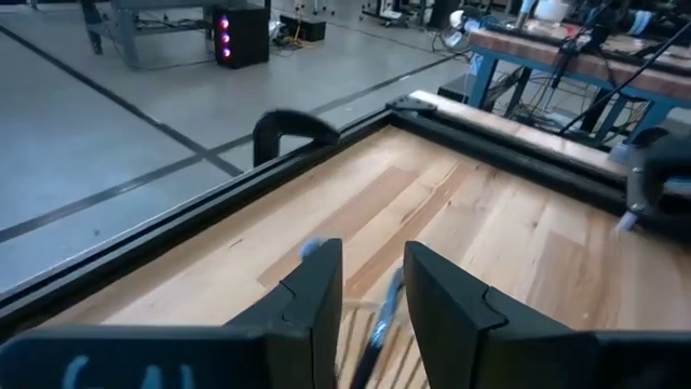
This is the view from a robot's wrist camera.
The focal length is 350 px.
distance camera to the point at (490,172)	43 centimeters
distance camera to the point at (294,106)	248 centimeters
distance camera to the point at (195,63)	297 centimeters
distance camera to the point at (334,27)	443 centimeters
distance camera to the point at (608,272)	31 centimeters
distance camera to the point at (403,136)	48 centimeters
